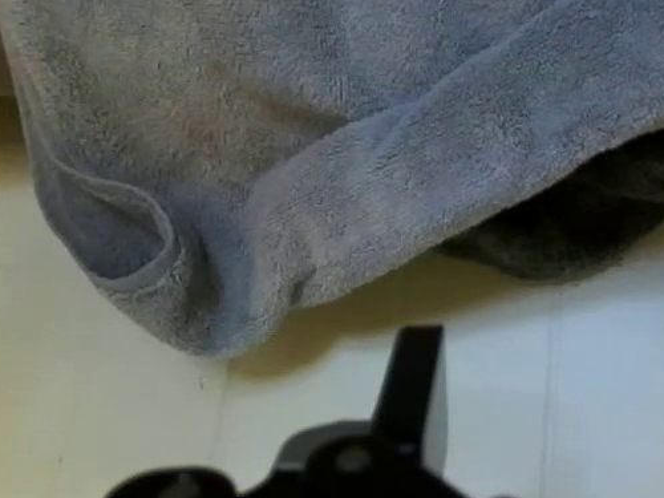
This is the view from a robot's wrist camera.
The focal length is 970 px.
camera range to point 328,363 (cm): 51.5
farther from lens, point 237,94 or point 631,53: point 237,94
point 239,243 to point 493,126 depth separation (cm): 10.5
